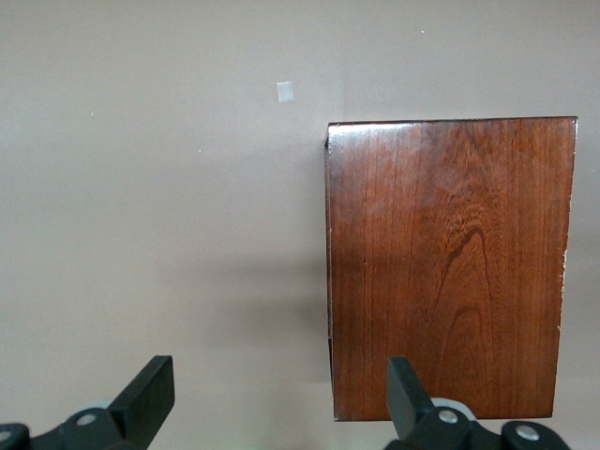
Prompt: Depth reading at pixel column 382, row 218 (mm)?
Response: 389

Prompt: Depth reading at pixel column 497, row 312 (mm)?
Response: 402

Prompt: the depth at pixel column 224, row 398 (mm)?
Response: 650

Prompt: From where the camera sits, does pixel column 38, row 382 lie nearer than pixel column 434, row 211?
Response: nope

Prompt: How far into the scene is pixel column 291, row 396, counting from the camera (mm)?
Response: 646

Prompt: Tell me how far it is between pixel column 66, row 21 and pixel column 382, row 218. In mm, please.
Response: 575

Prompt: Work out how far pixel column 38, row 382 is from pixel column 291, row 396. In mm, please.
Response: 457

